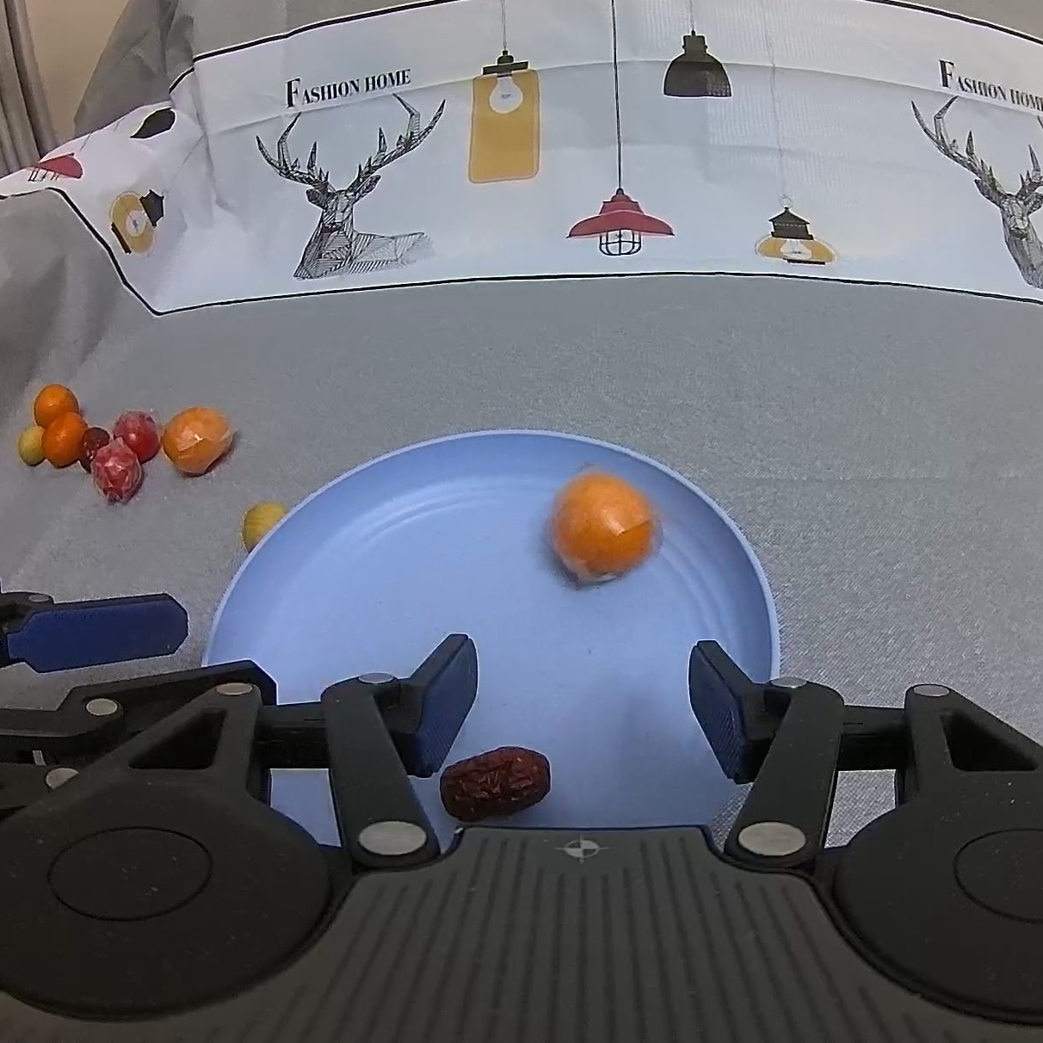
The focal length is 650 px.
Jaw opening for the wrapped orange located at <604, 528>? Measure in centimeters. 4.0 centimeters
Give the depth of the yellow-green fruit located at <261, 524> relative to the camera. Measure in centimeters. 25.8 centimeters
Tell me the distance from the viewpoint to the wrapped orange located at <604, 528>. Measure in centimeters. 22.9 centimeters
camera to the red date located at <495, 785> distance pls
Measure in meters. 0.172 meters
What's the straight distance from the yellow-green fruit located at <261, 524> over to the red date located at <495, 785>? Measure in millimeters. 162 millimeters
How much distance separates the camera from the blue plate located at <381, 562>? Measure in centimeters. 25.9 centimeters
